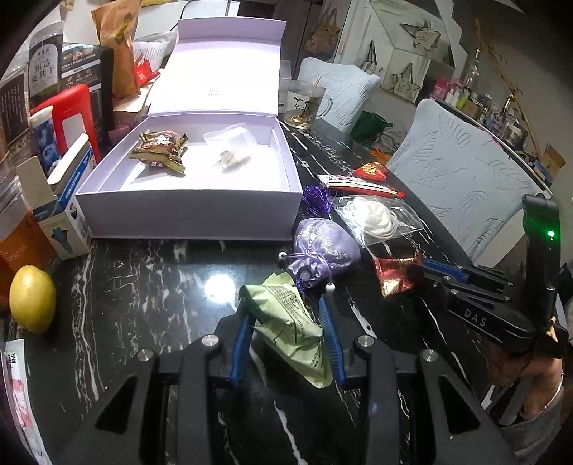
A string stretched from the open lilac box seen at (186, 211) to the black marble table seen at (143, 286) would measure 75 mm.
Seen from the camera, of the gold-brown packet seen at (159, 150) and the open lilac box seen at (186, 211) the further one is the gold-brown packet.
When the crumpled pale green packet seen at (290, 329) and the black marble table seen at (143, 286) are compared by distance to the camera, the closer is the crumpled pale green packet.
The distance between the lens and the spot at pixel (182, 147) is 289 mm.
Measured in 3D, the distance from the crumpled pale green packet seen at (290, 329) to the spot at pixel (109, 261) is 183 mm.
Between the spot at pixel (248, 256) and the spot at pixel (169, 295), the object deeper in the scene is the spot at pixel (248, 256).
